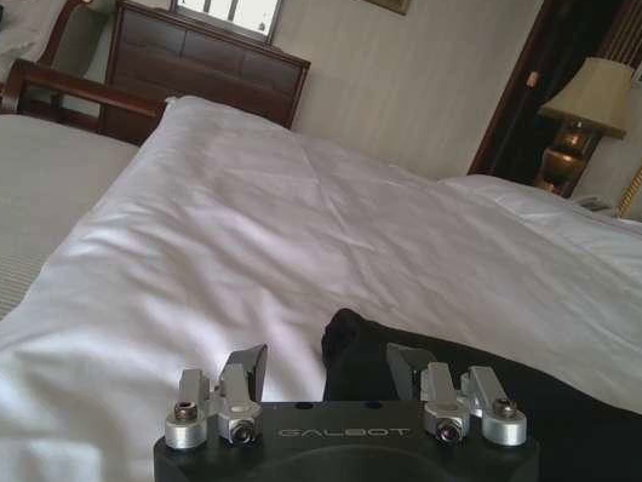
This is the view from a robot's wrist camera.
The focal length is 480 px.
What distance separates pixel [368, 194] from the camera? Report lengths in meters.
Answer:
0.978 meters
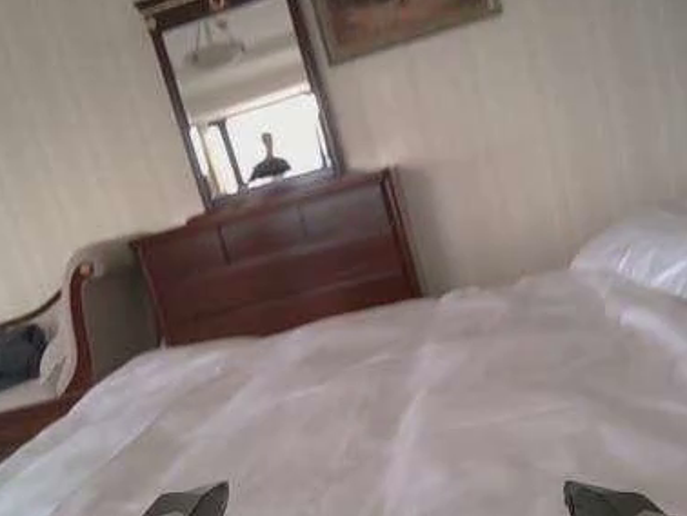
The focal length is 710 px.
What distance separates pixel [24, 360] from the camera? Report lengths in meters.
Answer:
3.164 meters
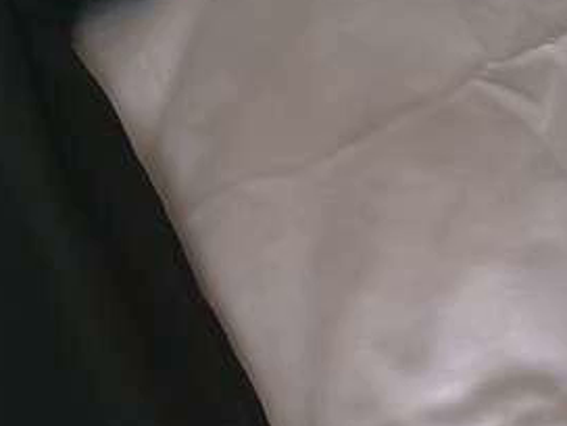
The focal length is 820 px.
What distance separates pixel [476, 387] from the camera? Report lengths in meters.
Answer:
0.255 meters
